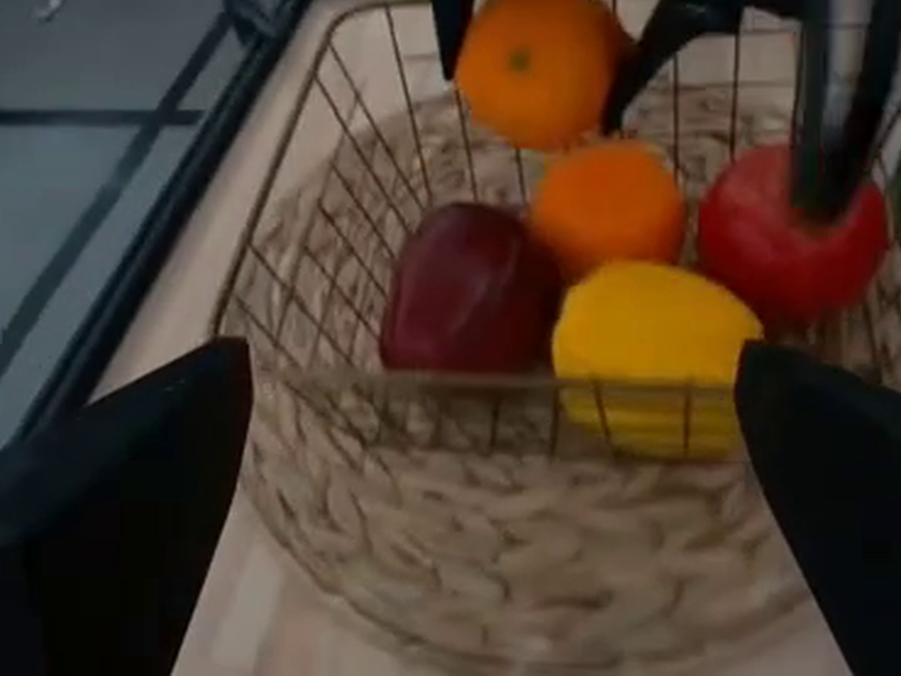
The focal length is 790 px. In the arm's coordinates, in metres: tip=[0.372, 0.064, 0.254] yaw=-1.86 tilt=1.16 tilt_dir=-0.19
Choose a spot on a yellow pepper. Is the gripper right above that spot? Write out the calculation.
Yellow pepper: at (653, 347)
Going straight down, the gripper lands: below the picture
Gap right in the picture ≈ 0.038 m
Gap up in the picture ≈ 0.129 m
Picture right, in the arm's axes = (cos(yaw), sin(yaw)) = (cos(-1.86), sin(-1.86)) = (-0.285, -0.958)
Picture up, in the arm's axes = (-sin(yaw), cos(yaw)) = (0.958, -0.285)
Move = gap right × picture right + gap up × picture up = 0.038 × (-0.285, -0.958) + 0.129 × (0.958, -0.285) = (0.113, -0.073) m
Goal = tip + move = (0.372, 0.064) + (0.113, -0.073) = (0.485, -0.009) m
Length of the move = √(0.113² + (-0.073)²) = 0.135 m
Lined up (within 0.02 m)? 0.135 ≥ 0.02, so no
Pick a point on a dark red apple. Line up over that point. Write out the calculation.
Dark red apple: at (472, 286)
Going straight down, the gripper lands: below the picture
Gap right in the picture ≈ -0.033 m
Gap up in the picture ≈ 0.173 m
Picture right, in the arm's axes = (cos(yaw), sin(yaw)) = (cos(-1.86), sin(-1.86)) = (-0.285, -0.958)
Picture up, in the arm's axes = (-sin(yaw), cos(yaw)) = (0.958, -0.285)
Move = gap right × picture right + gap up × picture up = -0.033 × (-0.285, -0.958) + 0.173 × (0.958, -0.285) = (0.175, -0.018) m
Goal = tip + move = (0.372, 0.064) + (0.175, -0.018) = (0.547, 0.046) m
Length of the move = √(0.175² + (-0.018)²) = 0.176 m
Lined up to begin with (within 0.02 m)? 0.176 ≥ 0.02, so no
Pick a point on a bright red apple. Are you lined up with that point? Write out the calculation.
Bright red apple: at (782, 247)
Going straight down, the gripper lands: below the picture
Gap right in the picture ≈ 0.100 m
Gap up in the picture ≈ 0.173 m
Picture right, in the arm's axes = (cos(yaw), sin(yaw)) = (cos(-1.86), sin(-1.86)) = (-0.285, -0.958)
Picture up, in the arm's axes = (-sin(yaw), cos(yaw)) = (0.958, -0.285)
Move = gap right × picture right + gap up × picture up = 0.100 × (-0.285, -0.958) + 0.173 × (0.958, -0.285) = (0.137, -0.145) m
Goal = tip + move = (0.372, 0.064) + (0.137, -0.145) = (0.509, -0.081) m
Length of the move = √(0.137² + (-0.145)²) = 0.199 m
Lined up (within 0.02 m)? 0.199 ≥ 0.02, so no
